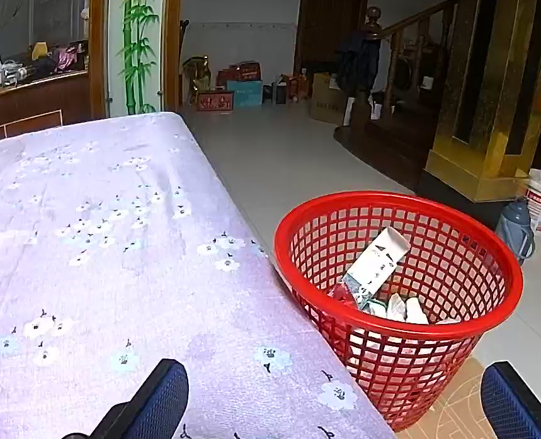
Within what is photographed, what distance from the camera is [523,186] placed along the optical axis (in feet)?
6.204

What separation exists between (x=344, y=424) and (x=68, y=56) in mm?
1316

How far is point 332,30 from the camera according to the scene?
4590 mm

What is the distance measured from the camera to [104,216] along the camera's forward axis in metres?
0.405

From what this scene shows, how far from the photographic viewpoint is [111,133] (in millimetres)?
708

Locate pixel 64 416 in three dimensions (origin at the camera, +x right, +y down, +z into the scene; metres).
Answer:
(-0.127, 0.110, 0.183)

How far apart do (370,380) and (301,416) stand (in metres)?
0.107

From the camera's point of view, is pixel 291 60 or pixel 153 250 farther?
pixel 291 60

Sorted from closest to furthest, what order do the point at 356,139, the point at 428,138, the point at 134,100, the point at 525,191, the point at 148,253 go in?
the point at 148,253 → the point at 134,100 → the point at 525,191 → the point at 428,138 → the point at 356,139

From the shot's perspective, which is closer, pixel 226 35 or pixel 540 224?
pixel 540 224

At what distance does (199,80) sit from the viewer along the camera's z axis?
4275 mm

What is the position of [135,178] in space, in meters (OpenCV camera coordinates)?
(-0.183, -0.057, 0.500)

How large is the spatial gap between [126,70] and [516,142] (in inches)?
73.74

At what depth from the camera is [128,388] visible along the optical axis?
204 mm

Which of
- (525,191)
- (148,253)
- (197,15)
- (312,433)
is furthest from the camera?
(197,15)

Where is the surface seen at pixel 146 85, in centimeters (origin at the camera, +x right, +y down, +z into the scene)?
(-46.4, -49.1, 131.0)

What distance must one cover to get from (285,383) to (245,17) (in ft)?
15.803

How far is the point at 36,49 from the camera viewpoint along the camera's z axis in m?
1.032

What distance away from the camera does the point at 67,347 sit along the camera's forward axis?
23.4 centimetres

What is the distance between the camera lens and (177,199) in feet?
1.366

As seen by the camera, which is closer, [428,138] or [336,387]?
[336,387]

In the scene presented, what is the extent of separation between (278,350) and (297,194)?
206.9 cm

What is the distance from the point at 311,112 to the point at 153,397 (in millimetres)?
3998
